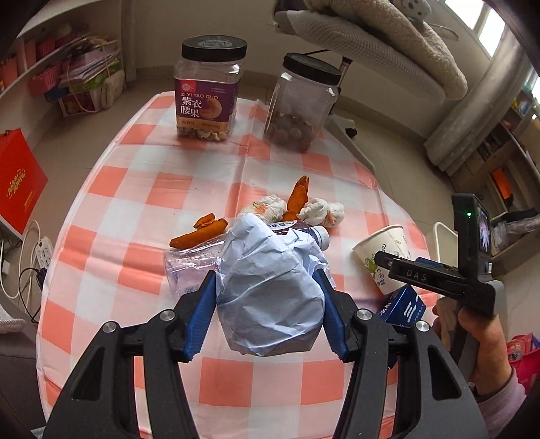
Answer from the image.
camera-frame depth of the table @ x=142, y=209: 24.0 centimeters
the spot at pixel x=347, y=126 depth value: 85.7 centimeters
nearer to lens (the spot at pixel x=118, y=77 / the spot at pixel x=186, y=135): the spot at pixel x=186, y=135
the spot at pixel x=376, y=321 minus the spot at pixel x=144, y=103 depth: -69.4 centimeters
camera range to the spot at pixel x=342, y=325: 7.2 centimeters
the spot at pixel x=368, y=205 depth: 32.9 centimeters
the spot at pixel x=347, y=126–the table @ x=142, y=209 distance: 93.8 centimeters
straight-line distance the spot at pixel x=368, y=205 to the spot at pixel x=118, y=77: 122.2 centimeters
